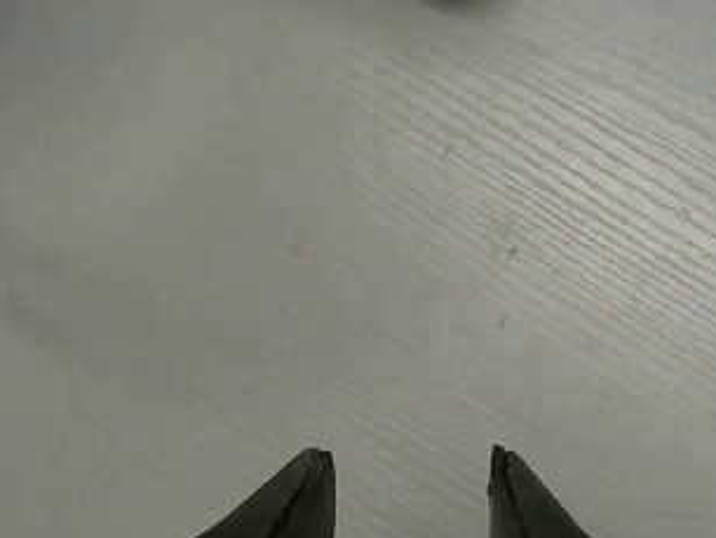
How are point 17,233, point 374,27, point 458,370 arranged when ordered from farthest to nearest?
1. point 17,233
2. point 374,27
3. point 458,370

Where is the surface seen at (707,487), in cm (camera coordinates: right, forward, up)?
(11.0, 27.5, -6.8)

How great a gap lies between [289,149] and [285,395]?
87mm

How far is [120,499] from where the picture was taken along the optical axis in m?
0.337

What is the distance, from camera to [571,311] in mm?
296

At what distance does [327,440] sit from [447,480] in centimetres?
4.4

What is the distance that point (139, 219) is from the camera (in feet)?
1.144

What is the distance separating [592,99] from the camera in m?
0.303

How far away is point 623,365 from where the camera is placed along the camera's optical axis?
288mm

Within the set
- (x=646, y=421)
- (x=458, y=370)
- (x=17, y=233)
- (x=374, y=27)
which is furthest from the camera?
(x=17, y=233)

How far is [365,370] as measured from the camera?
12.39 inches

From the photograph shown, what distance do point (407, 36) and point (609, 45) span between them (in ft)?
0.226

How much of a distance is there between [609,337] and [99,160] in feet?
0.648

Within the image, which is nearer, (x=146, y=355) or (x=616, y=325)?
(x=616, y=325)

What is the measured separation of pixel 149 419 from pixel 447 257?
123mm

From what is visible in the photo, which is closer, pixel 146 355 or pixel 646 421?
pixel 646 421

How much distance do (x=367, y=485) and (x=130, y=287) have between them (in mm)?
114

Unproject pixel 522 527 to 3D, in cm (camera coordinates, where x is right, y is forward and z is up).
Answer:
(2.0, 10.6, -3.1)

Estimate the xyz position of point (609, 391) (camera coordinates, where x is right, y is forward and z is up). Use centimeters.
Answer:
(8.1, 28.9, -3.9)

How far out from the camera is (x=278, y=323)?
0.327 metres

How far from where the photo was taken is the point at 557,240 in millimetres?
301

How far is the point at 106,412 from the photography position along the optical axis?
343 millimetres

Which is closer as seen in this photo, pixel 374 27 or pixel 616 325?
pixel 616 325
